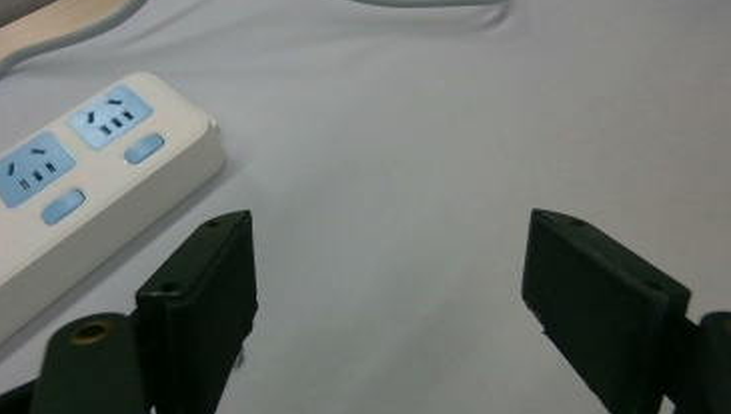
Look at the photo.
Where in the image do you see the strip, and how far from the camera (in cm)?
<53, 199>, 18.7 cm
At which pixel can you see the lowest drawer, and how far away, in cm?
Not found
